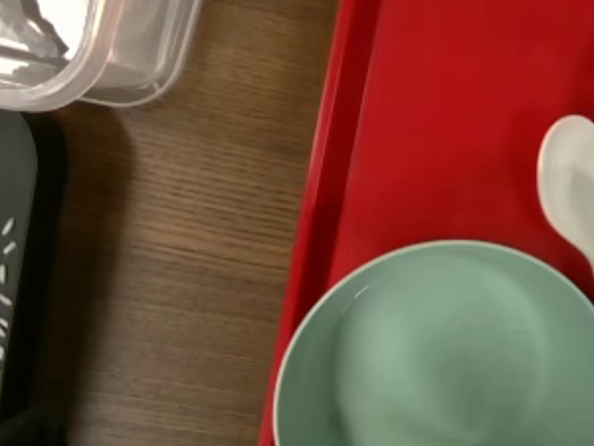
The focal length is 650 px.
The estimated depth of the surface at [280, 177] from the camera is two hundred fifty-four millimetres.
The estimated depth of the surface at [509, 262] from the camera is two hundred nineteen millimetres.
The estimated depth of the surface at [270, 361] from the camera is two hundred sixty-six millimetres.
The estimated depth of the surface at [547, 339] from the camera is two hundred forty-one millimetres.
The estimated depth of the surface at [301, 385] from the camera is two hundred thirty-three millimetres.
The estimated depth of the surface at [307, 328] from the camera is two hundred fourteen millimetres.
A straight line from the surface at [34, 345] to the surface at [270, 361] would be ninety-three millimetres long.
Measured from the camera, the surface at [34, 345] is two hundred seventy millimetres away.
